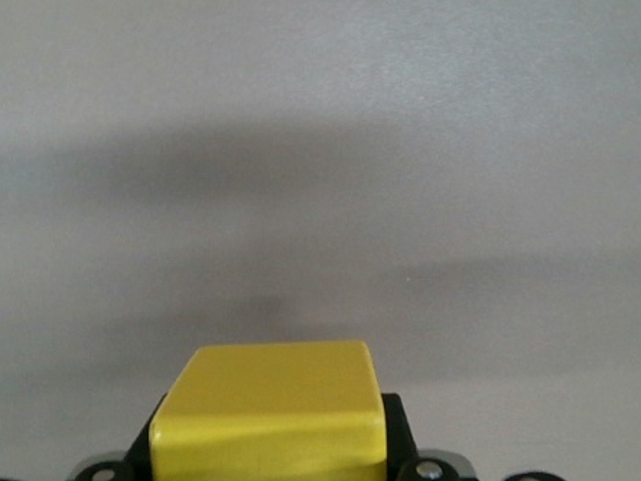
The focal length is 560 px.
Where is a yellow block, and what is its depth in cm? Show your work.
Position in the image: (267, 431)
Endpoints: (152, 457), (385, 449)
Apparent size = √((385 − 152)² + (457 − 449)²) = 233 px
Actual size ≈ 5.0 cm
Depth = focal length × actual size ÷ apparent size = 560 × 5.0 ÷ 233 = 12.0 cm
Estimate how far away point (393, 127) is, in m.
0.217
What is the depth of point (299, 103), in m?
0.217
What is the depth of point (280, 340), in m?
0.234
